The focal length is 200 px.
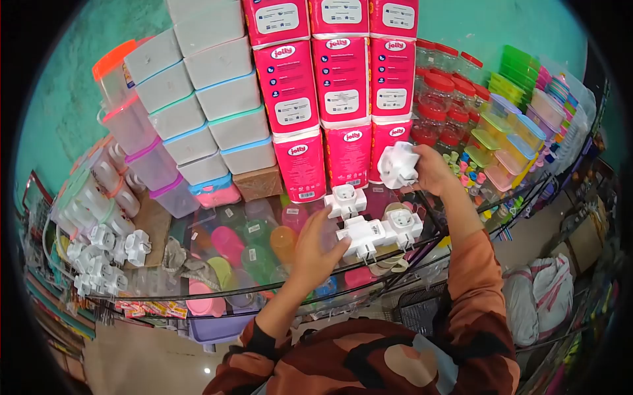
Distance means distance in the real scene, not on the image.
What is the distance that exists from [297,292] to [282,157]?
24.8 centimetres

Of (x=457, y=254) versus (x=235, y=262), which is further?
(x=235, y=262)

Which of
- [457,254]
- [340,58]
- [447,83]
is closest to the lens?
[340,58]

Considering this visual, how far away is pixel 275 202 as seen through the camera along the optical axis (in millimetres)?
567

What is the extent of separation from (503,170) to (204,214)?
923 millimetres

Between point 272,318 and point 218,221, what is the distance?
0.35 metres

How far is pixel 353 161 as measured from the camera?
0.43m

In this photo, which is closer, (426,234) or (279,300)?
(279,300)

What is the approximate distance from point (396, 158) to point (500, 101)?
387 mm

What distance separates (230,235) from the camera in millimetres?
478

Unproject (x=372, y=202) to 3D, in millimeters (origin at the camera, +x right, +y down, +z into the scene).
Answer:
(132, -4, 548)

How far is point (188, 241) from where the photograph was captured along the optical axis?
1.340 ft

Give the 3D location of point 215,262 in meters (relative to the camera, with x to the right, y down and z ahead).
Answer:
(-0.322, 0.173, 0.515)

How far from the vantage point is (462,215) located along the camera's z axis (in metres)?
0.29

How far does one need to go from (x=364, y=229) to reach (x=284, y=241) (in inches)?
8.04

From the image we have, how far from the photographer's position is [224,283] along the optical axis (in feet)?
1.50

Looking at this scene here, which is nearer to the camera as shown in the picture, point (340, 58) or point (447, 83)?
point (340, 58)

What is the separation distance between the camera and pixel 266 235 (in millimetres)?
484

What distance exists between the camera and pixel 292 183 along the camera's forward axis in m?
0.43

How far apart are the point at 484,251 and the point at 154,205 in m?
0.82

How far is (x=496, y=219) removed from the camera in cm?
72.3

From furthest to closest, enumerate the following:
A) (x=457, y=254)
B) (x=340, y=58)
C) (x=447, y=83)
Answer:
(x=447, y=83)
(x=457, y=254)
(x=340, y=58)

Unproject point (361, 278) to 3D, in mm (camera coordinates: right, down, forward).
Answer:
(131, 268, 680)
